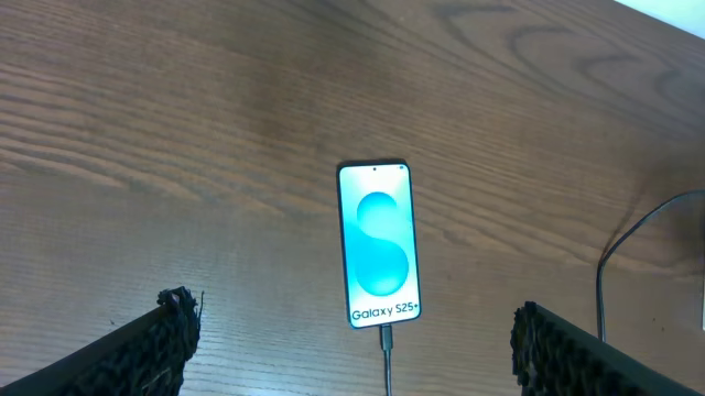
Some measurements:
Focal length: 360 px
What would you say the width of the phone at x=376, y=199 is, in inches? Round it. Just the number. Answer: 3
